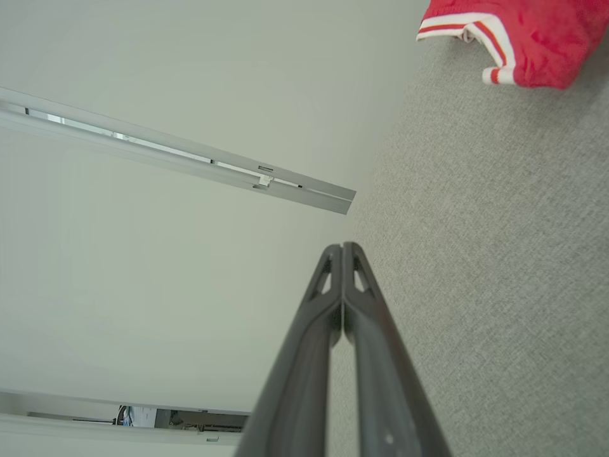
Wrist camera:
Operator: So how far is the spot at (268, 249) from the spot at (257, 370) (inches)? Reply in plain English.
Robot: The direct distance between the spot at (268, 249) and the spot at (257, 370) works out to 21.7in.
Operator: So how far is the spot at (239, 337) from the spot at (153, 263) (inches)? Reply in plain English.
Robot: The direct distance between the spot at (239, 337) and the spot at (153, 263) works out to 15.0in.
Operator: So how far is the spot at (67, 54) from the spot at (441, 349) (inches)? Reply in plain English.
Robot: The direct distance between the spot at (67, 54) and the spot at (441, 349) works out to 32.9in.
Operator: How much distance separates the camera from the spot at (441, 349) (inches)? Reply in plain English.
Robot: Looking through the camera, the spot at (441, 349) is about 7.6in away.
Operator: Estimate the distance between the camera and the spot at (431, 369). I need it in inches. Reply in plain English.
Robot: The spot at (431, 369) lies at roughly 7.8in from the camera.
